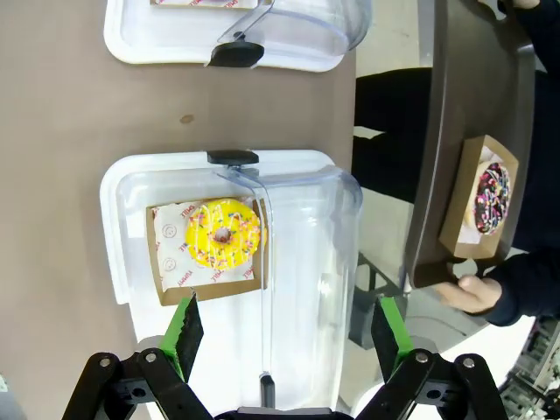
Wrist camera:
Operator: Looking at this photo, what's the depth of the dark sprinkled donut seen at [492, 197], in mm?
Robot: I'd estimate 318 mm.
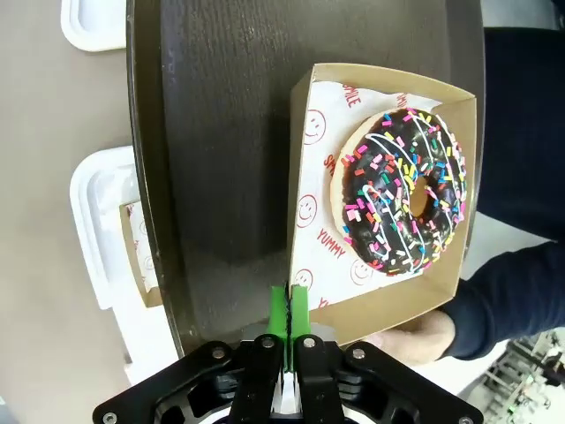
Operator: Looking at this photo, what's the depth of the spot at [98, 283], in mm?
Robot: I'd estimate 320 mm.
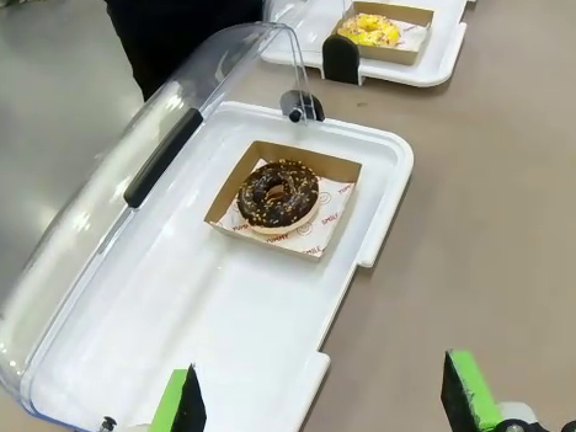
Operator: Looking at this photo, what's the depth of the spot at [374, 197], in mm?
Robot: I'd estimate 496 mm.
